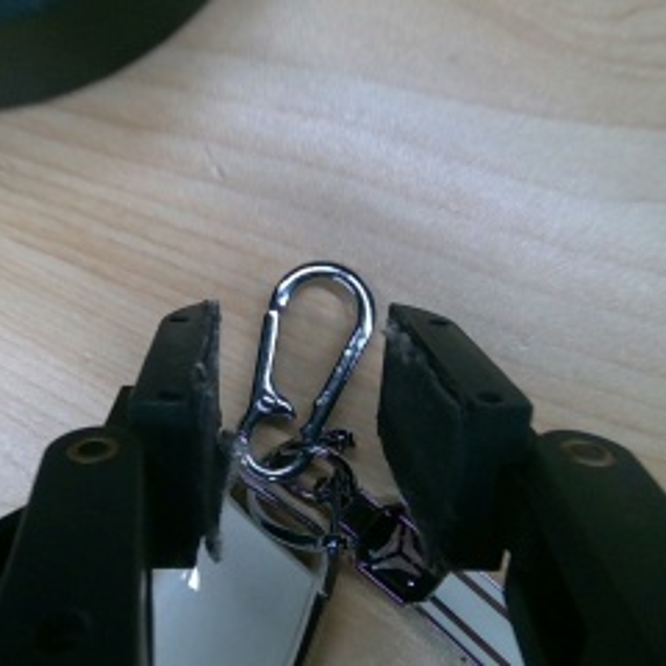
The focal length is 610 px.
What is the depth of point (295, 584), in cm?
11.8
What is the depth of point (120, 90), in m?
0.132
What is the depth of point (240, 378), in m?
0.128
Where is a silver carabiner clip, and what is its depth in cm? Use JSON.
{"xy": [270, 403], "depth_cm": 12.6}
